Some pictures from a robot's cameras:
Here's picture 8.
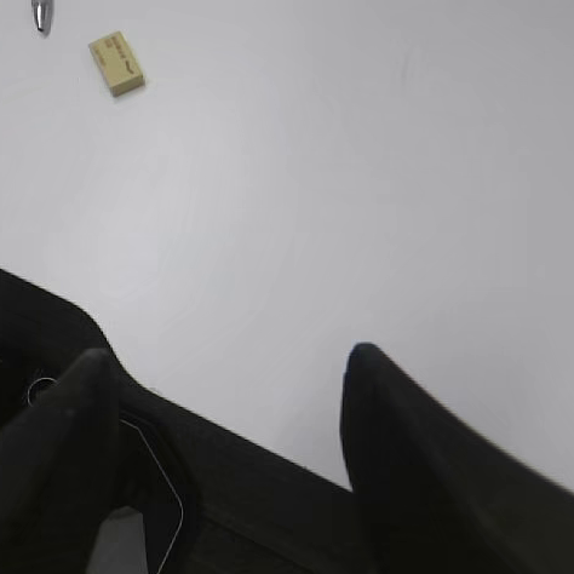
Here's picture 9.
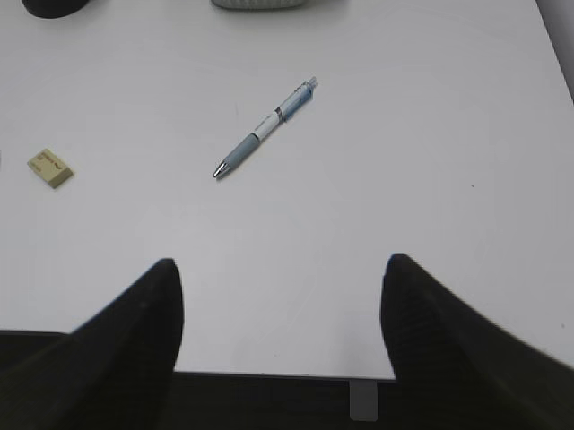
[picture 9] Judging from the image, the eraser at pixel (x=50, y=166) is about 0.034m long.
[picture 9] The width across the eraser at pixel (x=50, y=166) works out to 0.023m.
